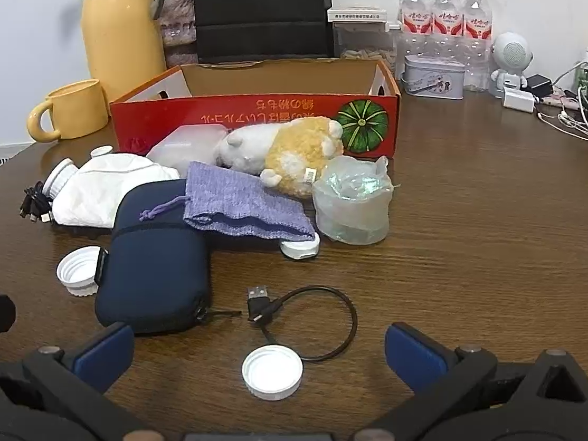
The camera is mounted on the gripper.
What's the smaller white cap seen at (x=272, y=370)'s width (millimetres)? Format: JSON
Answer:
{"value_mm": 30}
Estimate the camera's range to the plush toy seen at (x=307, y=144). In millimetres, please. Format: JSON
Answer:
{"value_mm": 298}
Which of the red cardboard box seen at (x=248, y=96) and the smaller white cap seen at (x=272, y=370) is the camera farther from? Format: JSON
Answer:
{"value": "red cardboard box"}
what is distance between the plush toy seen at (x=307, y=144) and the smaller white cap seen at (x=272, y=370)
In millimetres, please. Format: JSON
Answer:
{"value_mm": 177}
